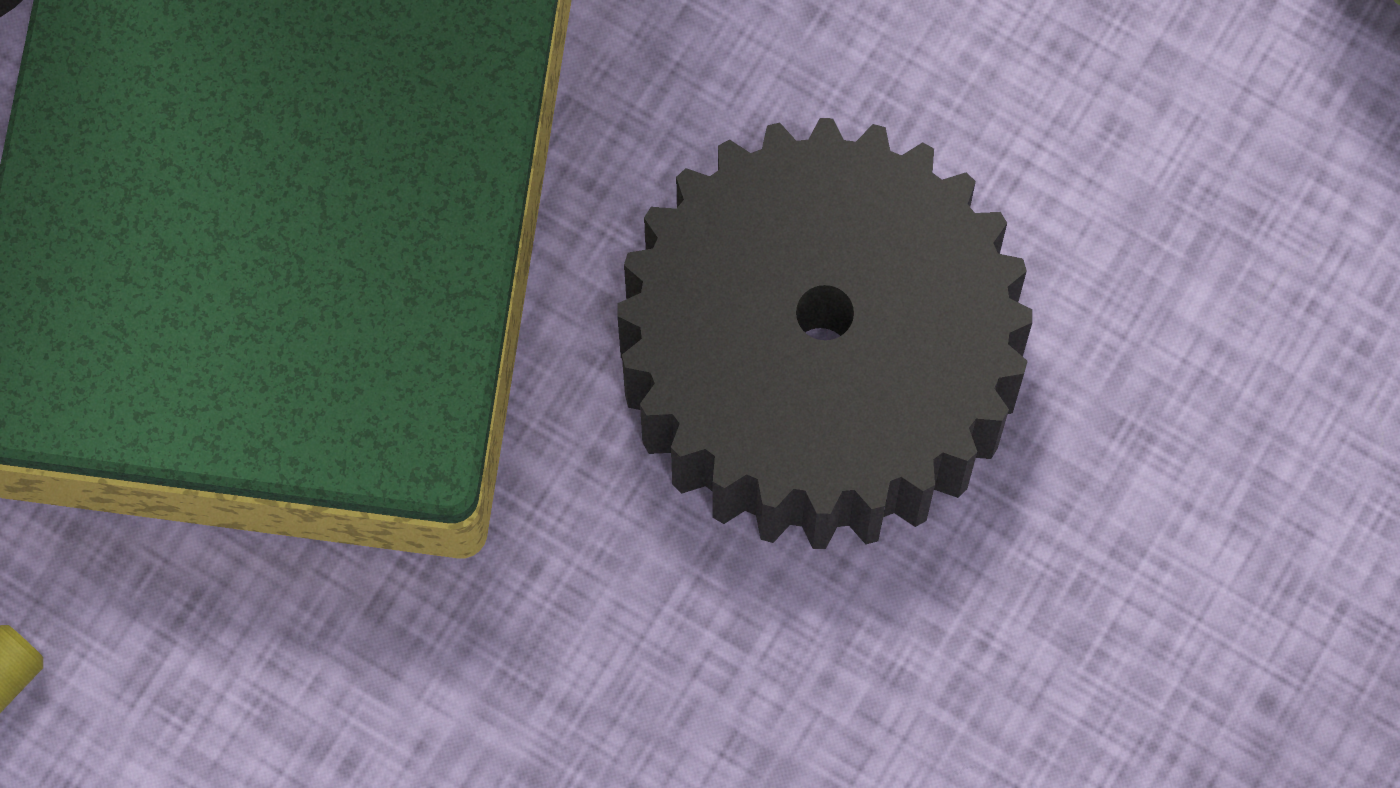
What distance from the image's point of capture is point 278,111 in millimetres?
468

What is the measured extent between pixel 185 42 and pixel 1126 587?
0.468 feet

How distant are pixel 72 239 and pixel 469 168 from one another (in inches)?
2.03

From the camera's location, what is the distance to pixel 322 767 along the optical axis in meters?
0.470

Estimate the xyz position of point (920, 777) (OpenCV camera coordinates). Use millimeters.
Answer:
(29, 50, 469)

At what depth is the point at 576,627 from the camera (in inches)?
18.70

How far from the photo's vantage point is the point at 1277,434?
1.582 feet

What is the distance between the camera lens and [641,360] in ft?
1.528

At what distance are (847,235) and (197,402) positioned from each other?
8.7 centimetres

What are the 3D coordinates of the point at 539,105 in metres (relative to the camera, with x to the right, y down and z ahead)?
(-0.021, -0.038, 0.471)

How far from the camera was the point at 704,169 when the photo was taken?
493 mm

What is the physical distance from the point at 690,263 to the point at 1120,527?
0.221ft

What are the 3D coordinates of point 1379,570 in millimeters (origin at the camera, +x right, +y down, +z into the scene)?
(90, 23, 477)

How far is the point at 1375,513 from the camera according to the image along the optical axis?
0.479 metres

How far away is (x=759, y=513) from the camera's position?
0.470m

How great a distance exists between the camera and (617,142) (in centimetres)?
49.4

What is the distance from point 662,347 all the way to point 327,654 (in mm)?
60

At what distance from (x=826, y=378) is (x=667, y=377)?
0.067ft
